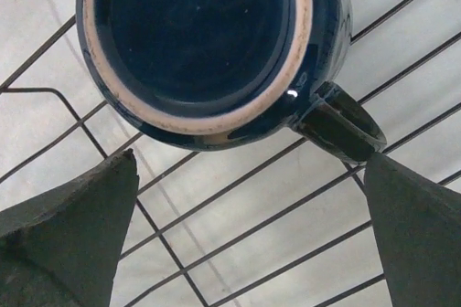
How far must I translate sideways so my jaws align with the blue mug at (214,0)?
left by 0.4 inches
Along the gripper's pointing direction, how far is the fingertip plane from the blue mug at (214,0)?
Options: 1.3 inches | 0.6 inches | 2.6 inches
0.6 inches
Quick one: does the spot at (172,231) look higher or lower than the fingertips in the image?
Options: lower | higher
lower
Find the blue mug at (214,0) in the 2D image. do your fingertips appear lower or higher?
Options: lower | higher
lower
